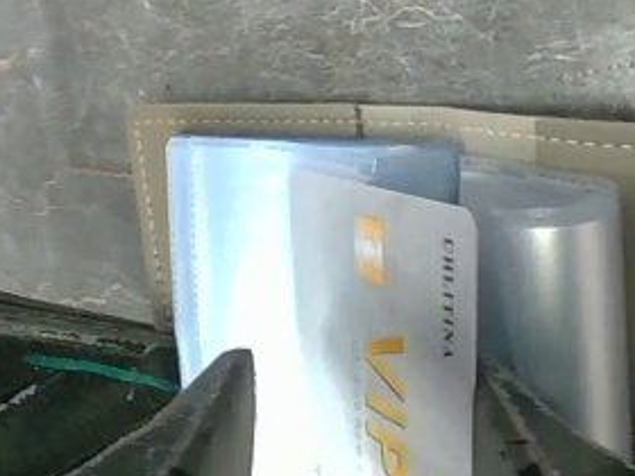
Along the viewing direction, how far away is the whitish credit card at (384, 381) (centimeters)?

Approximately 14.8 centimeters

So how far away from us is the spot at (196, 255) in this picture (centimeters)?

Approximately 18.0 centimeters

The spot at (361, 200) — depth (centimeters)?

Approximately 14.4 centimeters

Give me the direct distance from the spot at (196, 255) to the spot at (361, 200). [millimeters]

Approximately 48 millimeters

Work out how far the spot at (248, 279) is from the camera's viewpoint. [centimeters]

Approximately 17.2 centimeters

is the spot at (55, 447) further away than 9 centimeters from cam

Yes

